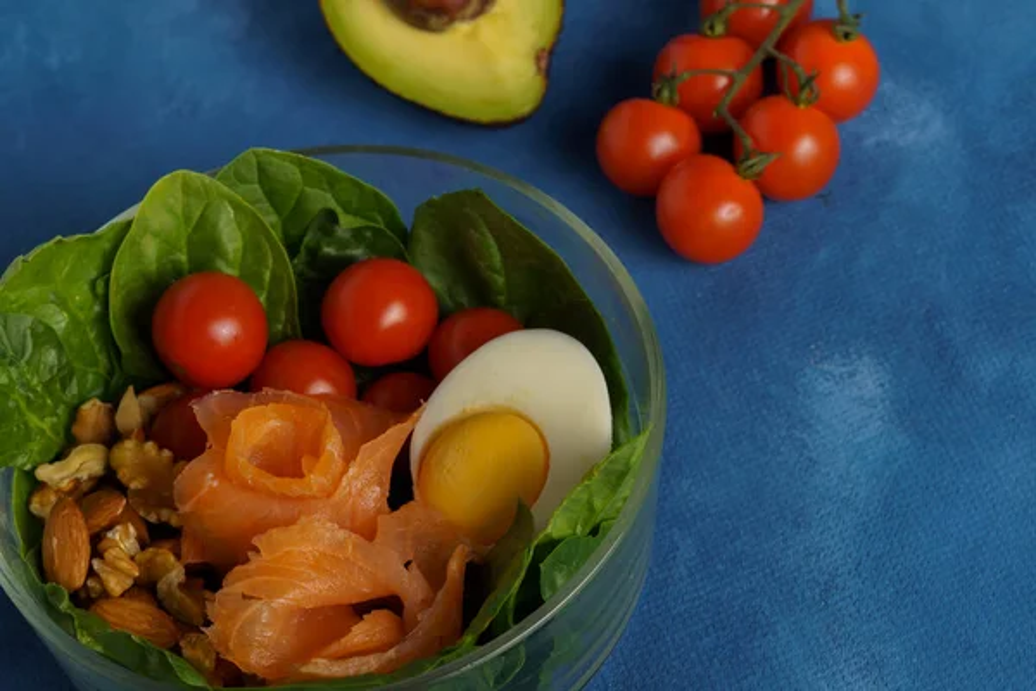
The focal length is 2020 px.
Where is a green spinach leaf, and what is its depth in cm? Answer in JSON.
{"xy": [510, 278], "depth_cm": 52.9}
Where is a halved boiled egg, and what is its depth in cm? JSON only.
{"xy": [511, 431], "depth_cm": 48.5}
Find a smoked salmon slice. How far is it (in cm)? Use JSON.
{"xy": [322, 603], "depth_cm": 46.3}
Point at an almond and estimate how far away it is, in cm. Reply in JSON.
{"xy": [138, 621], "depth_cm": 47.4}
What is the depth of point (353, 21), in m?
0.614
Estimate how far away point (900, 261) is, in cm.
59.8
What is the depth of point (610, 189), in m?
0.616
